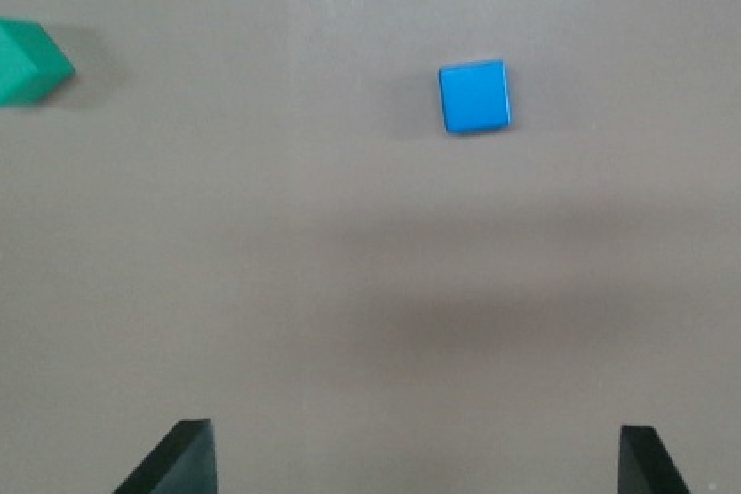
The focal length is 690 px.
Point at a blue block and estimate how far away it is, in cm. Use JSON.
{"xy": [473, 89], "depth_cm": 51.6}
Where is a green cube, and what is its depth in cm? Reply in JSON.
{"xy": [11, 61], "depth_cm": 50.9}
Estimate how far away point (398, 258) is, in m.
0.588
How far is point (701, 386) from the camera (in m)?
0.610
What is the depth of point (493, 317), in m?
0.598
